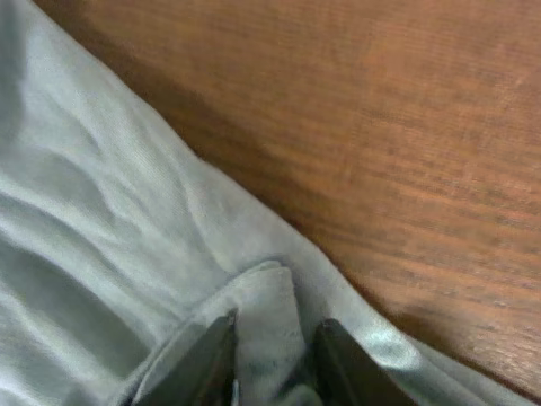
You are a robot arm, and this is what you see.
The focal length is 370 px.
What is the distance between the camera and the point at (478, 200) in meters? Roughly is fine.
Answer:
0.11
What is the distance between the camera and the point at (205, 206) in meters? Roughly is fine.
Answer:
0.10
What is the distance between the camera and the point at (43, 217) in meters? Roughly is fine.
Answer:
0.10
What is the distance between the camera and the point at (46, 142) in meters? Roughly is fine.
Answer:
0.10
What is the distance between the camera and the point at (165, 384) in meters? Roughly is fine.
Answer:
0.06
What is the distance between the camera and the point at (316, 240) in meters? Roughly is fine.
Answer:
0.11
Taking 0.18 m as the threshold, is the point at (325, 98) beyond it from the camera? Return a boolean.
Answer:
False
The point at (205, 206) to the point at (316, 240), how far in meters? Roughly is fine.
Answer:
0.03
